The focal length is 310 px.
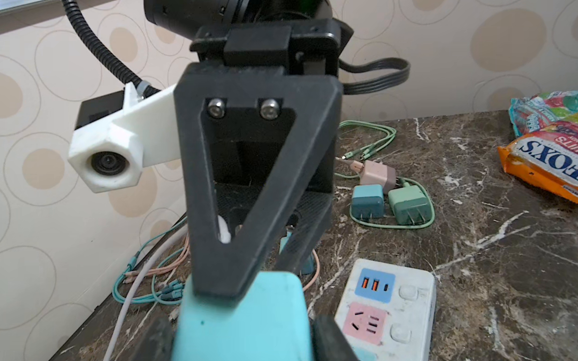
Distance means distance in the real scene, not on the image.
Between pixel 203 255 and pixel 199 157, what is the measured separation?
32 millimetres

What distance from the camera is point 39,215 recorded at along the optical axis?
0.415m

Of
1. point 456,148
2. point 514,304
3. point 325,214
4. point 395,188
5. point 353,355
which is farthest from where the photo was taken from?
point 456,148

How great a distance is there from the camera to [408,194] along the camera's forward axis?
17.62 inches

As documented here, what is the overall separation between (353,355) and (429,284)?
0.280 metres

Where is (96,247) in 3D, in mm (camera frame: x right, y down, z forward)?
(-330, 108, 493)

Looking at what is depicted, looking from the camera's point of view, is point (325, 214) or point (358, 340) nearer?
point (325, 214)

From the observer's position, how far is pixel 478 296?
34.5 cm

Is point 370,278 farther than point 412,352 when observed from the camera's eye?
Yes

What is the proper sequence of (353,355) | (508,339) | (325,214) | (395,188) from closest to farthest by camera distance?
(353,355), (325,214), (508,339), (395,188)

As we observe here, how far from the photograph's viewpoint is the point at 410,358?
281mm

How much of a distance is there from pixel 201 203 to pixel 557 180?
46.2cm

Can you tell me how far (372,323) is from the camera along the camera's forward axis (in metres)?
0.311

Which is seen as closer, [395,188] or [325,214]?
[325,214]

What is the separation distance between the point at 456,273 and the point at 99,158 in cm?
36.6

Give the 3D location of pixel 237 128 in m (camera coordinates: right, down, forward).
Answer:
(-0.021, -0.019, 0.120)

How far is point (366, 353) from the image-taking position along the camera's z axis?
29.0 cm

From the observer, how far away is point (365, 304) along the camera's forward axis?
0.328 meters

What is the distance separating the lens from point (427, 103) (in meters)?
0.719

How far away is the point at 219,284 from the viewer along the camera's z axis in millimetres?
91

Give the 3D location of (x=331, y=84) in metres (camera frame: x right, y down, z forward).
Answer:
(0.014, -0.032, 0.112)

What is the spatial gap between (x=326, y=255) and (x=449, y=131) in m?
0.335

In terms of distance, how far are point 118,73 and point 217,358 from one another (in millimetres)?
157
